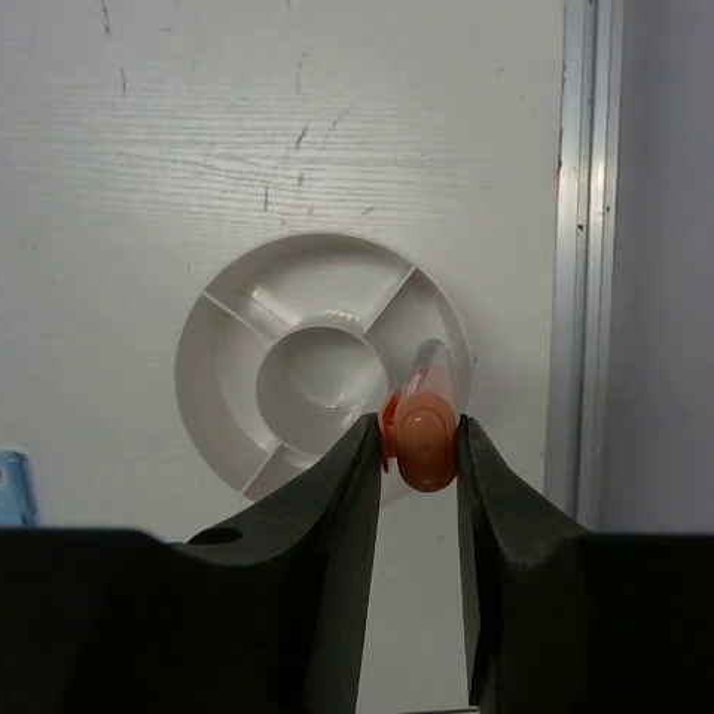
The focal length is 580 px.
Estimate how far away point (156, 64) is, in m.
0.343
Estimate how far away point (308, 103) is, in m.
0.357
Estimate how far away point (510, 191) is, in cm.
38.1
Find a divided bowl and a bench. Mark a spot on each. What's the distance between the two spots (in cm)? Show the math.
Divided bowl: at (207, 342), depth ~ 30.1 cm
Bench: at (267, 119), depth ~ 35.6 cm
Difference across the image ~ 14.0 cm
Depth difference = 35.6 - 30.1 = 5.5 cm
Straight-line distance = sqrt(difference across the image**2 + depth difference**2) = sqrt(14.0**2 + 5.5**2) = 15.0 cm
